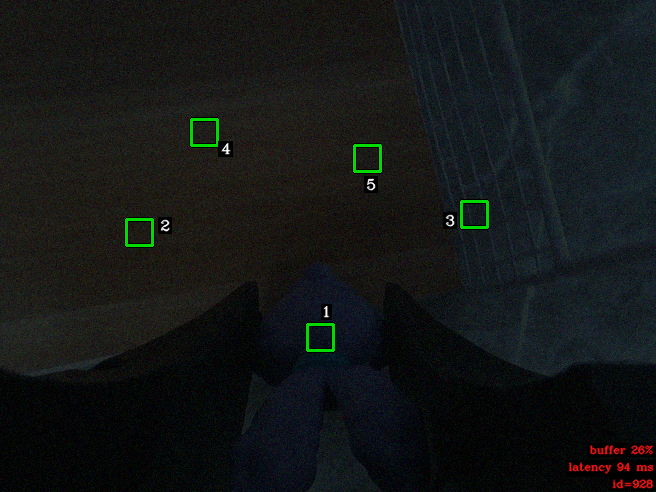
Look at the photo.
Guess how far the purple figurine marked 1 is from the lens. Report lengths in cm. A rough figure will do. 11
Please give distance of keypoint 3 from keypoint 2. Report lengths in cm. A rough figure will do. 15
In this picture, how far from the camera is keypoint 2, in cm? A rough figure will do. 16
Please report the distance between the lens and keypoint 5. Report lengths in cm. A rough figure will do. 17
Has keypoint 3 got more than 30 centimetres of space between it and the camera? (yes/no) No.
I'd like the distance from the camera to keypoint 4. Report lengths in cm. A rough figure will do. 17
